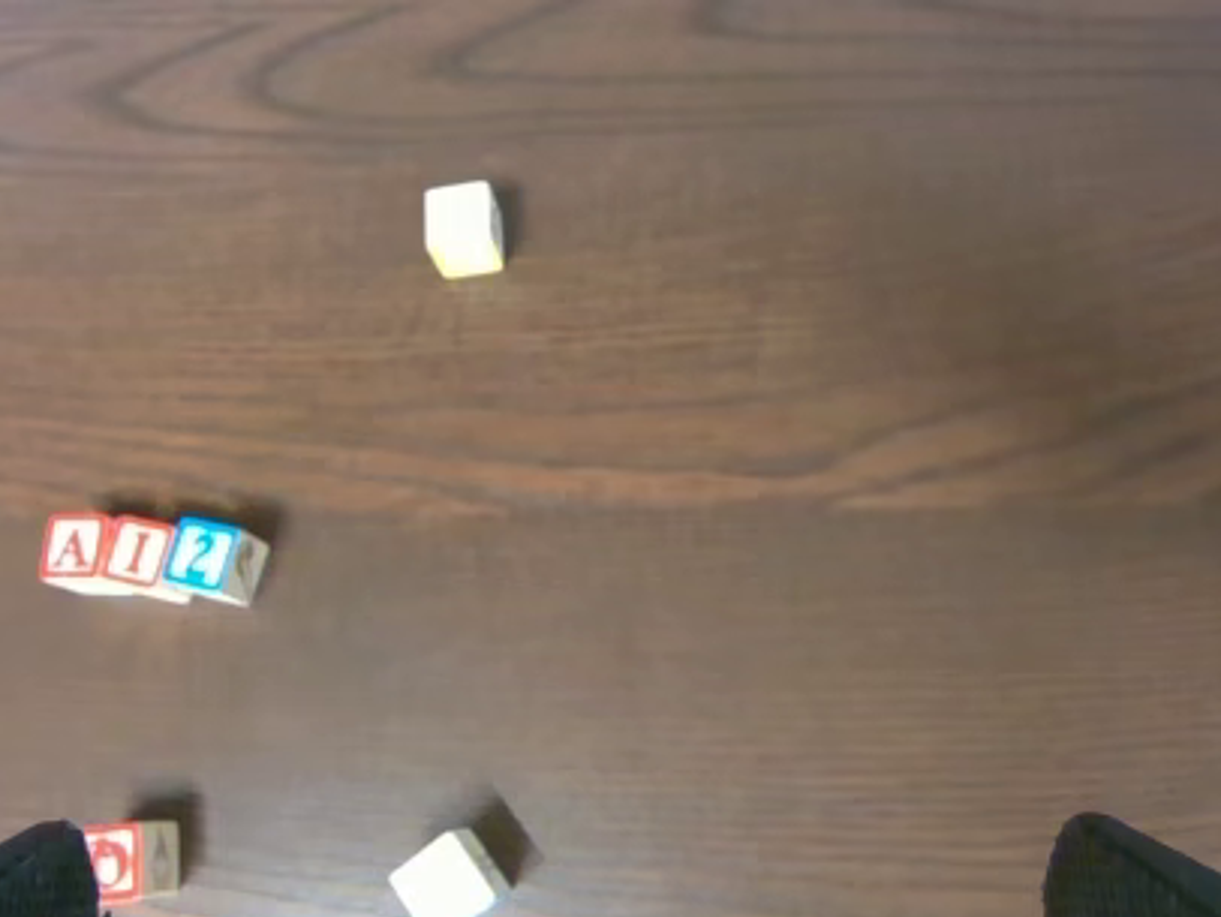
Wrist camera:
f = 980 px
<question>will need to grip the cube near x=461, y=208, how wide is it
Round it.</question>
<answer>About 0.04 m.</answer>
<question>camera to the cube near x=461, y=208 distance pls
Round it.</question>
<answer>About 0.44 m.</answer>
